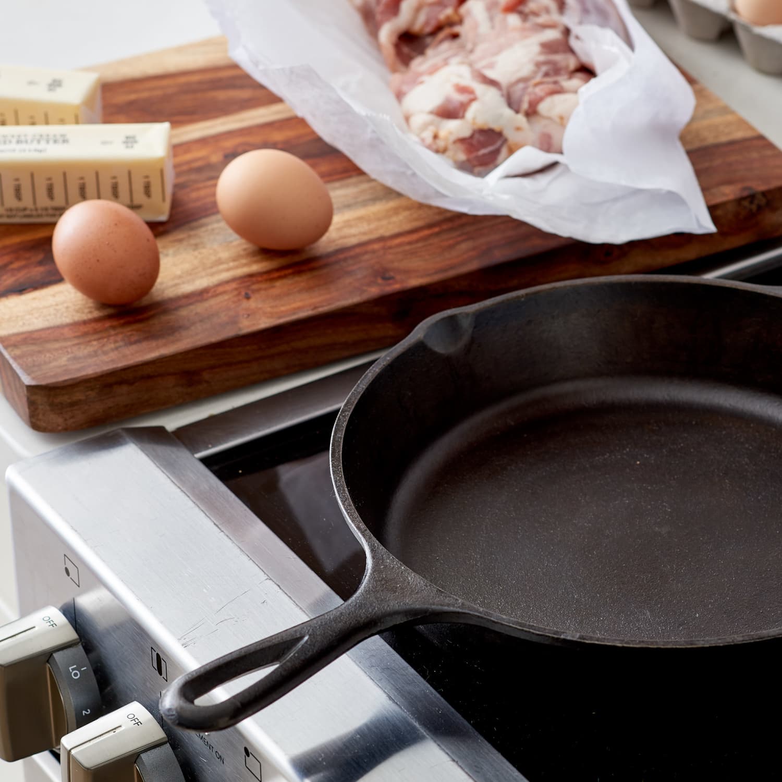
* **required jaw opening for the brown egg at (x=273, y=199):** 4.5 centimetres.
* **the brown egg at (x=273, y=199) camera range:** 74.3 centimetres.
